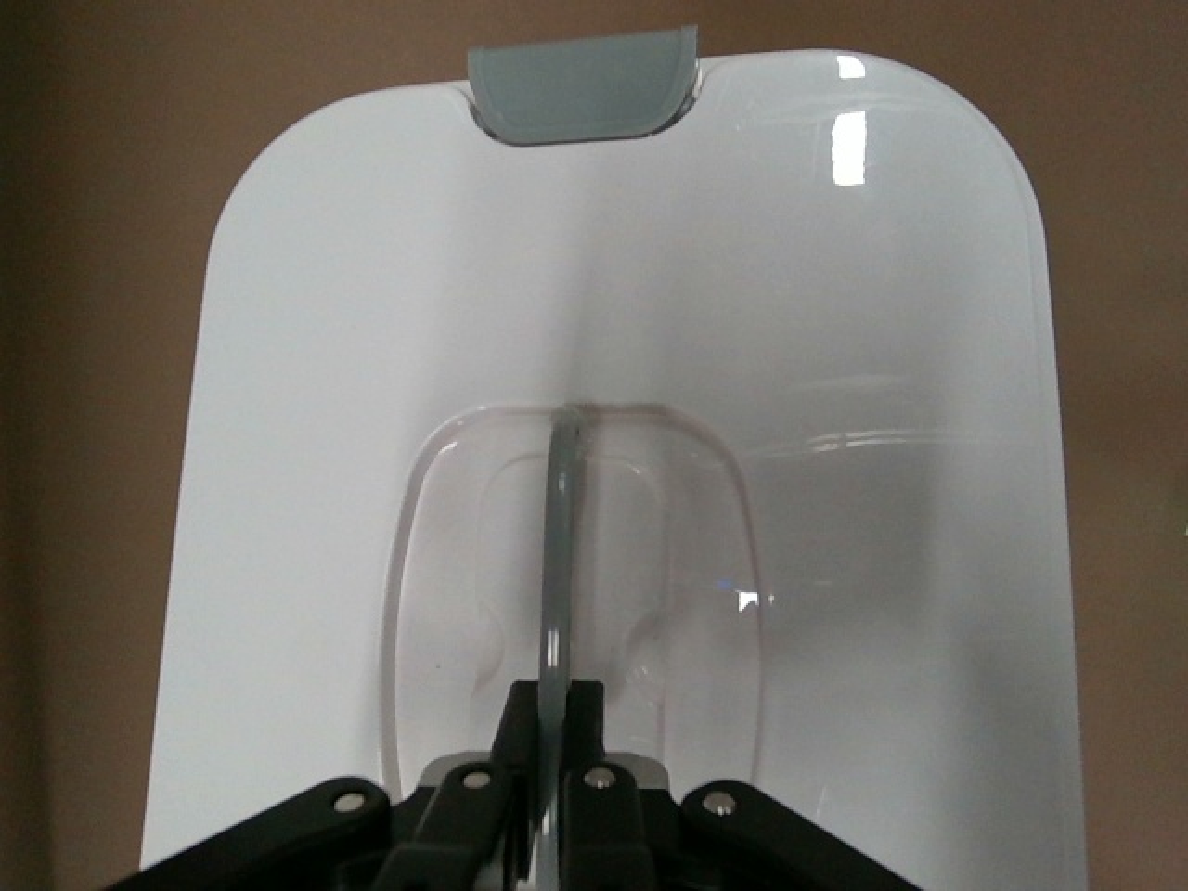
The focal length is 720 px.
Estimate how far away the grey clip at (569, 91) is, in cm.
22.2
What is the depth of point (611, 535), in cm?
21.4
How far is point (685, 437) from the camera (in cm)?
21.7
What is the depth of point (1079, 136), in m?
0.405
